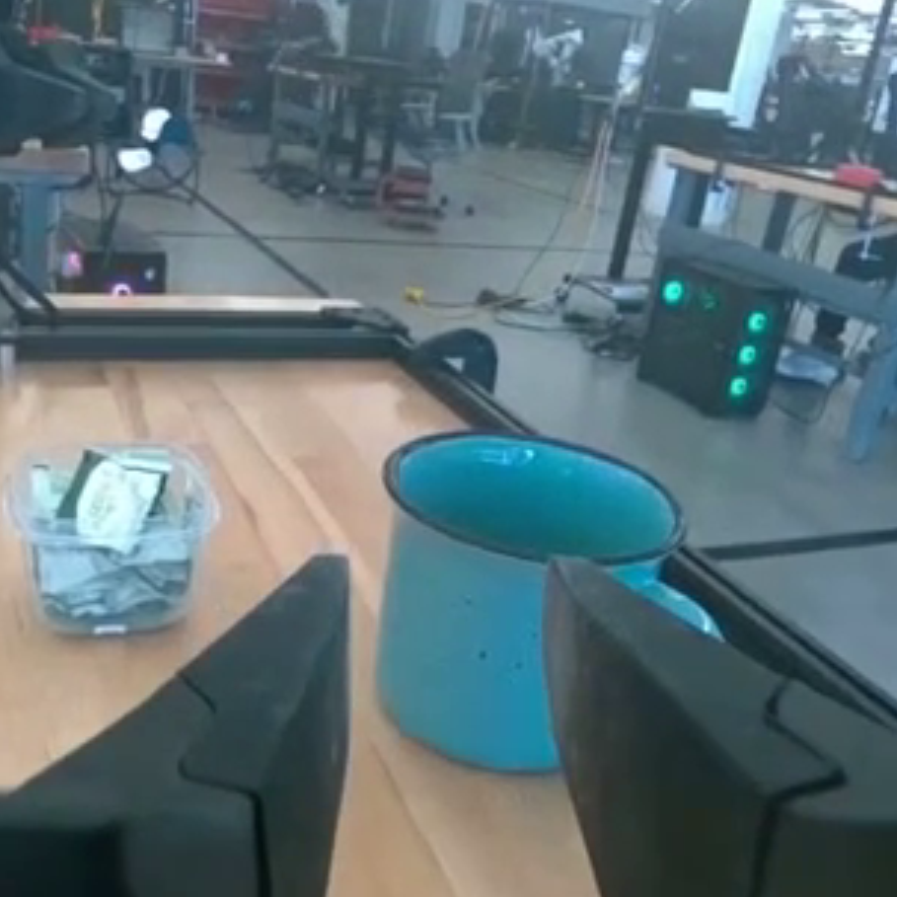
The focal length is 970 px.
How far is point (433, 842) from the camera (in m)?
0.317
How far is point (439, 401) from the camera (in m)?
0.741
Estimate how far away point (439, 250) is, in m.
4.643
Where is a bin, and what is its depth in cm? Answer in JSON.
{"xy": [111, 549], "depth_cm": 39.1}
